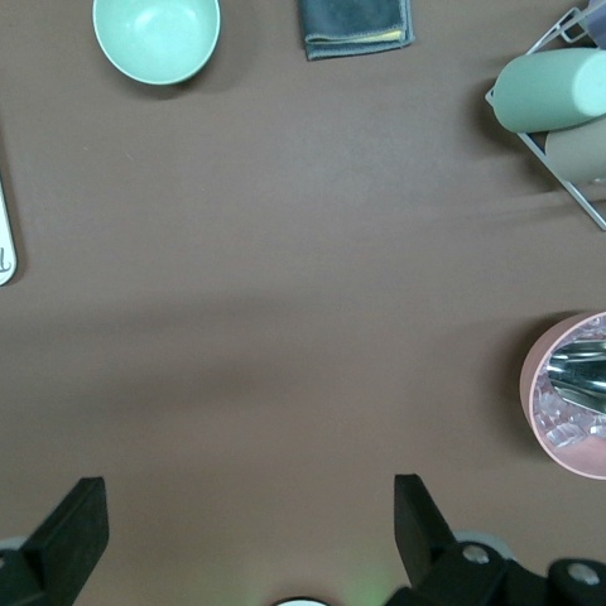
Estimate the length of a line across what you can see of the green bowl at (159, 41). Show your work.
Physical size ≈ 12.7 cm
Edges: (99, 42), (216, 42)
Size in pixels = 216 − 99 = 117 px
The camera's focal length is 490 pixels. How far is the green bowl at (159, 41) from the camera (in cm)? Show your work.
Distance from the camera = focal length × physical size ÷ size in pixels = 490 × 12.7 ÷ 117 = 53.2 cm
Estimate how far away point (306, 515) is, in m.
0.66
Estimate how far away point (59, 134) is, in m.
0.58
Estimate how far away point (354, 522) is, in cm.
66.0
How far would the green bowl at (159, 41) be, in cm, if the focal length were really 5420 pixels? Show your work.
Distance from the camera = focal length × physical size ÷ size in pixels = 5420 × 12.7 ÷ 117 = 588.3 cm
